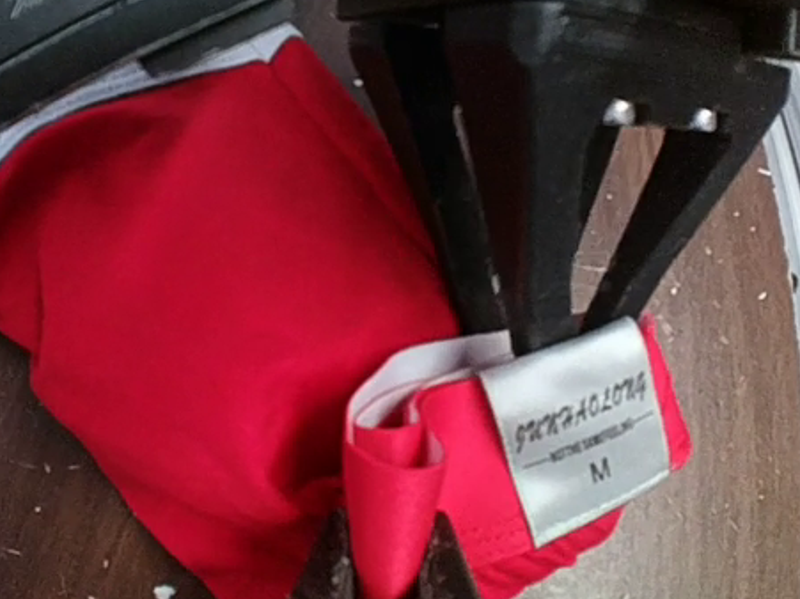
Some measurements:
**If you cut the photo in half but wanted to keep the part of the cloth near (199,248), which half would you throw away, right or left? Return JSON.**
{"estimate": "right"}

**Would the cloth near (199,248) have to move leftward in the picture to reach its centre? Return JSON.**
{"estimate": "no"}

